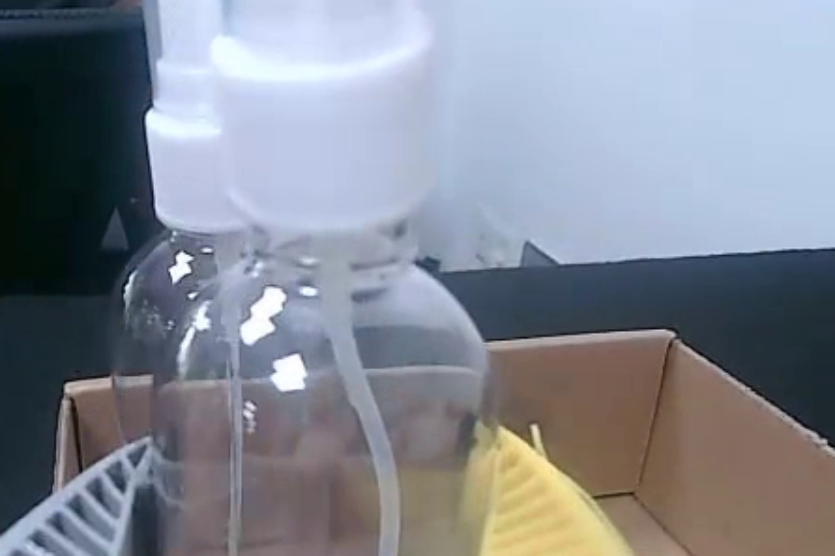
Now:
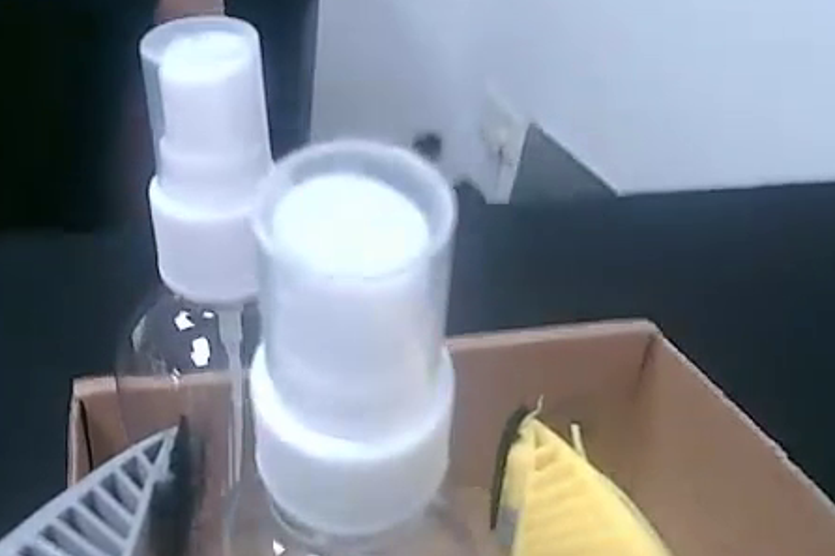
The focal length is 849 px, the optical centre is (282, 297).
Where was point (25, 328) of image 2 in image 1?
[21, 376]
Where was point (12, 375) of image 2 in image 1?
[6, 417]
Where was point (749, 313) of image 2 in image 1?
[764, 361]
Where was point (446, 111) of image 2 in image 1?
[444, 235]
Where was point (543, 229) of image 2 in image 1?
[548, 288]
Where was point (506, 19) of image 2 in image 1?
[497, 142]
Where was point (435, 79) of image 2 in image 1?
[430, 201]
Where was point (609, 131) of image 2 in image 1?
[604, 243]
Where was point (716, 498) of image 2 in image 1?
[752, 501]
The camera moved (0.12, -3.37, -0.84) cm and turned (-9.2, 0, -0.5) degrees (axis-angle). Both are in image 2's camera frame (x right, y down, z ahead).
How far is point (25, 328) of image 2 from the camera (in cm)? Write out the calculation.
Same point in image 1: (21, 376)
Lens distortion: small
Without the rotation = (21, 376) rotated by (9.2, 0, 0.5) degrees = (21, 237)
Disparity in y = 237 - 328 = -91 px
Pixels from centre = 237 - 297 = -60 px
Depth = (focal length * move down - pixels from centre * move ahead) / disparity = (849 * (-3.37) - (-60) * (-0.84)) / (-91) = (-2861.13 - 50.4) / (-91) = -2911.53 / (-91) = 32.0 cm
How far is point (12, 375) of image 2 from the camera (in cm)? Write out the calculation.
Same point in image 1: (6, 417)
Lens distortion: small
Without the rotation = (6, 417) rotated by (9.2, 0, 0.5) degrees = (8, 278)
Disparity in y = 278 - 375 = -97 px
Pixels from centre = 278 - 297 = -19 px
Depth = (focal length * move down - pixels from centre * move ahead) / disparity = (849 * (-3.37) - (-19) * (-0.84)) / (-97) = (-2861.13 - 15.96) / (-97) = -2877.09 / (-97) = 29.7 cm
